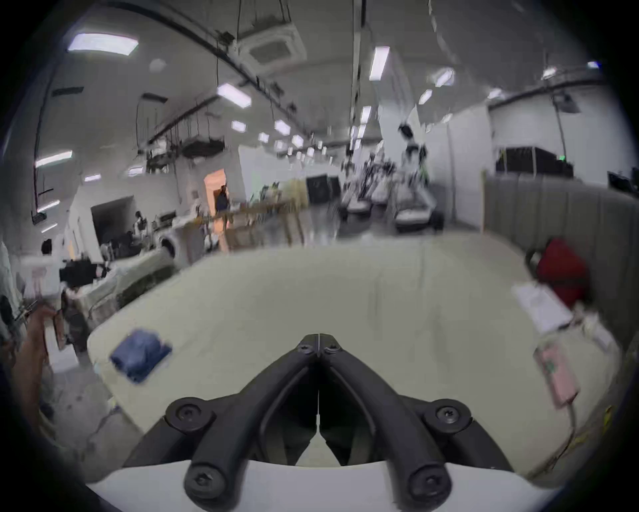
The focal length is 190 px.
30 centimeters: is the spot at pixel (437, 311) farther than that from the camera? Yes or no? yes
